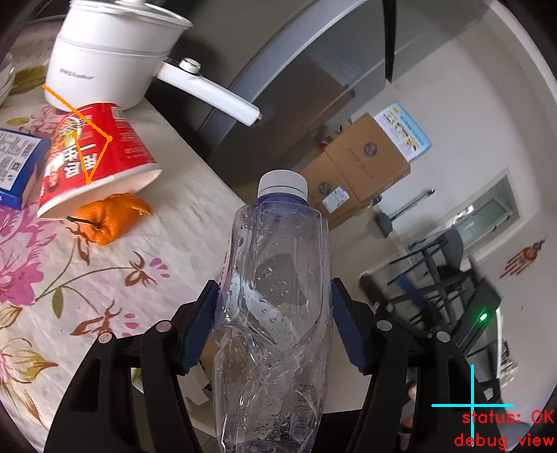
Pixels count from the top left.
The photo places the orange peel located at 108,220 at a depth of 0.15 metres.
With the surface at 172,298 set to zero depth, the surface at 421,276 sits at 2.21 metres.
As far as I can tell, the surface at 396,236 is 2.43 metres from the camera.
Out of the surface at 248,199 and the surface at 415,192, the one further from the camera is the surface at 415,192.
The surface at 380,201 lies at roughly 2.29 metres from the camera.
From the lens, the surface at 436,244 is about 1.48 metres away.
